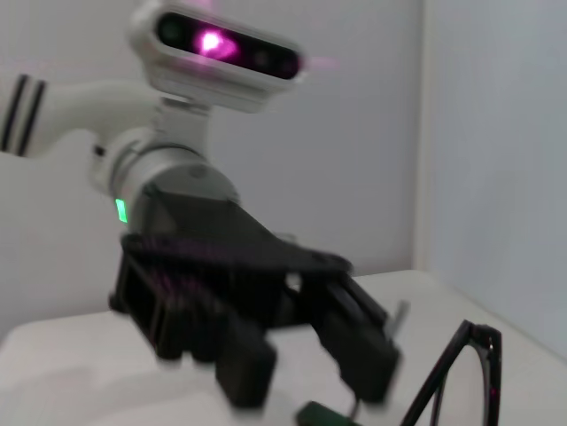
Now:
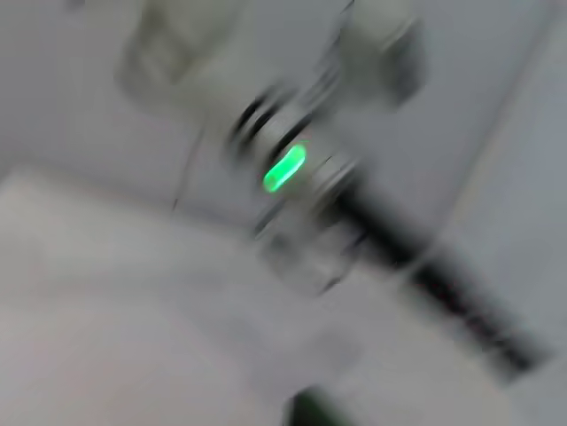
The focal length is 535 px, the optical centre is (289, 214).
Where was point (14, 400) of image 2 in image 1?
out of view
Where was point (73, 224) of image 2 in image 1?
[105, 311]
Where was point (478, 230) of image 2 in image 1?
[471, 183]
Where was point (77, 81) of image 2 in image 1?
[63, 184]
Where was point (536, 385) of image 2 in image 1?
out of view
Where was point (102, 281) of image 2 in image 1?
[143, 353]
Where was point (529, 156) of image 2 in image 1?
[489, 99]
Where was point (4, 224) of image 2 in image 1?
[44, 333]
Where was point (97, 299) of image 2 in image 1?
[142, 371]
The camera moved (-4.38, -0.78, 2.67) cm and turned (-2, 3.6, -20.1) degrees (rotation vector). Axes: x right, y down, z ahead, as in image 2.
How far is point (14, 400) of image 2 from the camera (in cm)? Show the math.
In image 1: out of view, so can't triangulate
Estimated depth ≈ 38.6 cm
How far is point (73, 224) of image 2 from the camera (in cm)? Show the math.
In image 1: (105, 311)
Lens distortion: small
With the camera's turn undone = (105, 311) rotated by (2, -3.6, 20.1) degrees = (48, 218)
Shift in x = 48 − 73 = -25 px
Pixels from centre = 48 − 289 = -241 px
Depth = (focal length × move right − pixels from centre × move ahead) / shift = (535 × (-4.38) − (-241) × 2.67) / (-25) = (-2343.3 − (-643.47)) / (-25) = -1699.83 / (-25) = 68.0 cm
